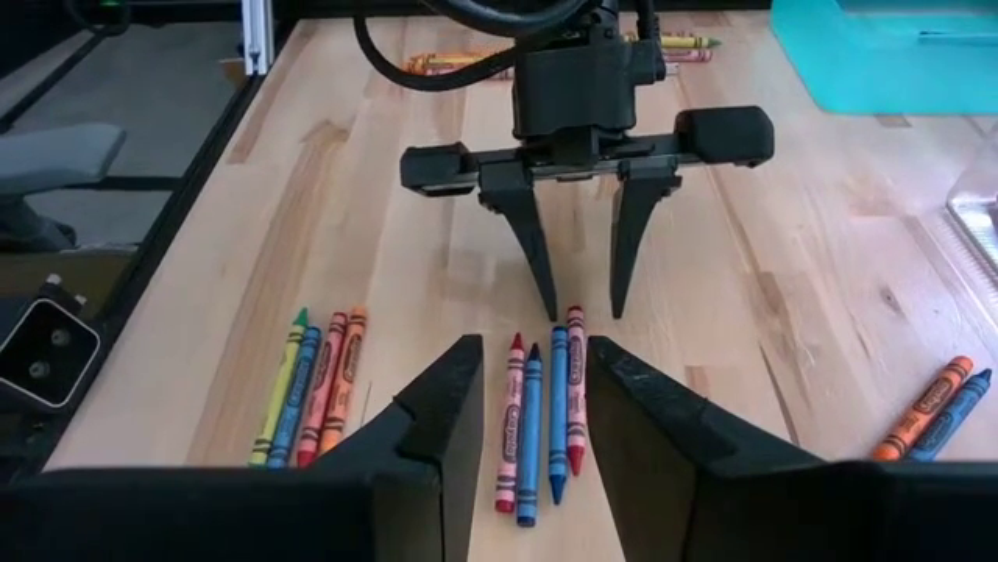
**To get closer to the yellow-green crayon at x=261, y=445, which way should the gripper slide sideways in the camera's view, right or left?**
left

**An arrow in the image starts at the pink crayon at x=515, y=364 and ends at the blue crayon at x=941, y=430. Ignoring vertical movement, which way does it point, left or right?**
right

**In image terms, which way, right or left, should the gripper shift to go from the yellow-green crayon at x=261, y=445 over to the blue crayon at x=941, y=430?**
right

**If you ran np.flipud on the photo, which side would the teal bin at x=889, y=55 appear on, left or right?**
right

